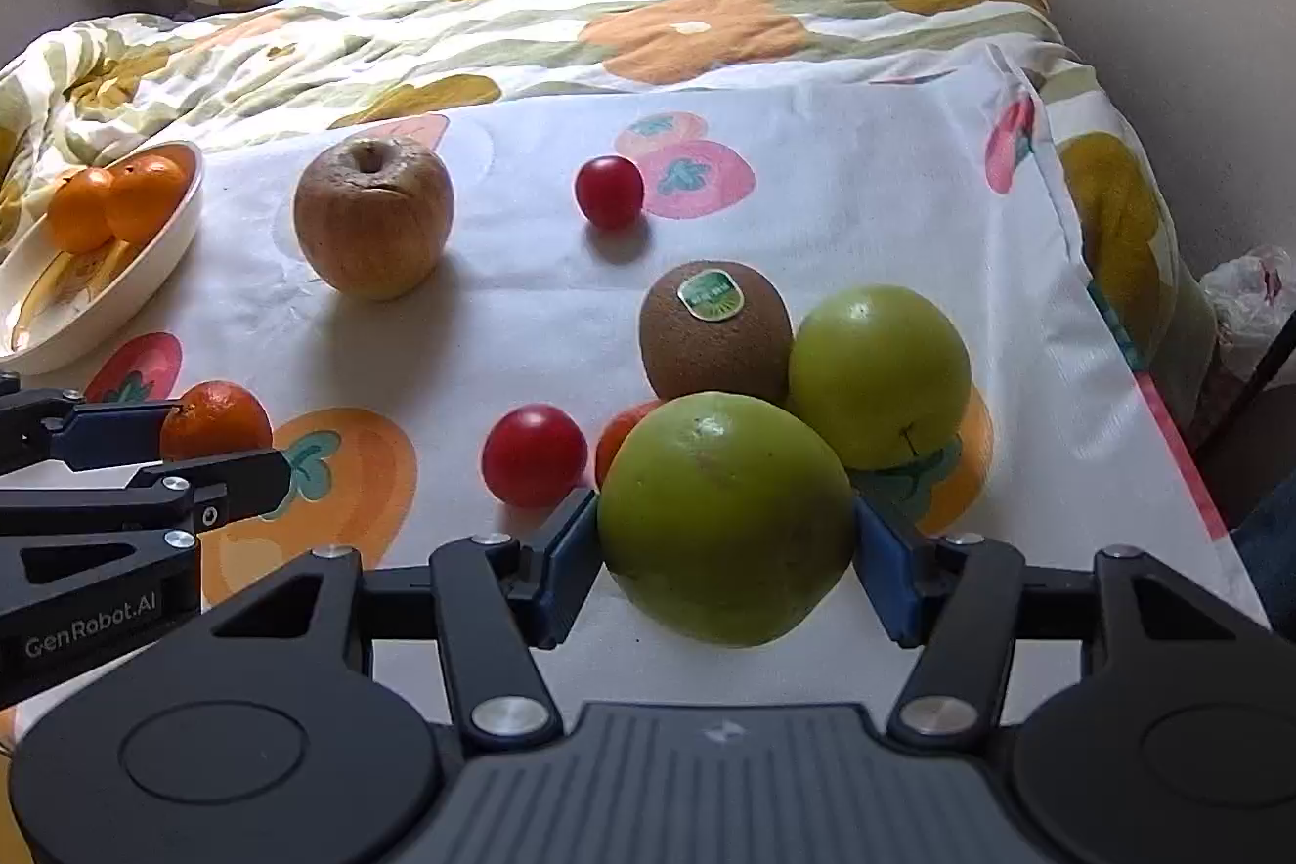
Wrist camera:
<question>After rotating the image a quarter turn to the right, would the big green fruit located at (724,509) sit below or above the tan apple?</question>
<answer>below</answer>
<question>Dragging the tan apple to the right in the image: toward the centre or away from the centre?</question>
<answer>toward the centre</answer>
<question>Rejecting the object shown lower in the frame, which of the tan apple or the cherry tomato located at (535,453) would be chosen?</question>
<answer>the tan apple</answer>
<question>If the camera focused exactly on the big green fruit located at (724,509), would the tan apple be blurred because it lies behind the focus or in front of the focus?</question>
<answer>behind the focus</answer>
<question>Comparing closeness to the camera, which of these claims is accurate: the big green fruit located at (724,509) is nearer or the tan apple is nearer?</question>
<answer>the big green fruit is nearer</answer>
